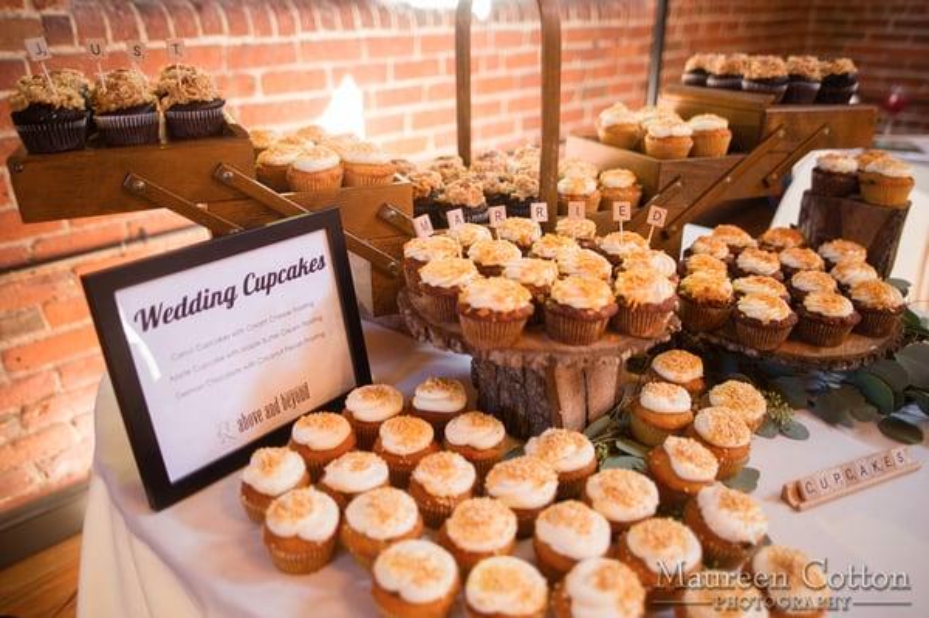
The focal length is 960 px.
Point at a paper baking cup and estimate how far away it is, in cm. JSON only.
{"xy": [129, 129], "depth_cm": 95.7}
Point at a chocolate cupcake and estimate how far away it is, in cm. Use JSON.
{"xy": [50, 112], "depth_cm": 91.3}
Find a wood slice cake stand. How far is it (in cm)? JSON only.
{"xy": [539, 374], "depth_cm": 89.4}
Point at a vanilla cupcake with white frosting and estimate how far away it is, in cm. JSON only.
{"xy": [378, 522], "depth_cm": 75.2}
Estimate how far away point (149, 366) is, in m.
0.800
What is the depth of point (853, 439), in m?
0.951
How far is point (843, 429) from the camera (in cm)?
96.7
